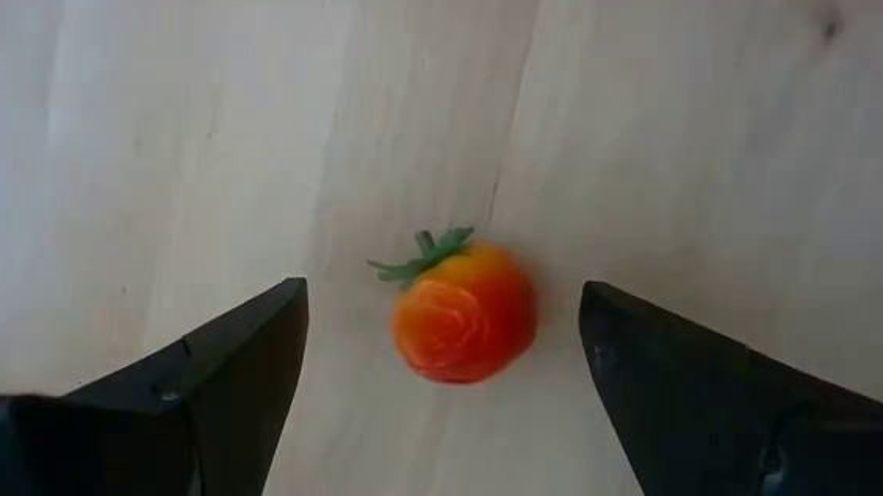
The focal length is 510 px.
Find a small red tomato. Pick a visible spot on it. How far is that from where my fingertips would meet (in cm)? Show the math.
Where the fingertips would meet: pixel (433, 308), depth ≈ 11.0 cm
Small red tomato: pixel (464, 316), depth ≈ 10.2 cm
Ahead = object depth - fingertip depth = 10.2 - 11.0 = -0.8 cm
Right of the fingertips ≈ 0.6 cm
Down from the fingertips ≈ 0.0 cm
Distance = √(ahead² + right² + down²) = √((-0.8)² + 0.6² + 0.0²) = 1.0 cm
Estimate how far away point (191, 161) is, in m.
0.145
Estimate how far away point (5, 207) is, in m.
0.159
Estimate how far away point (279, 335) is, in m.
0.097
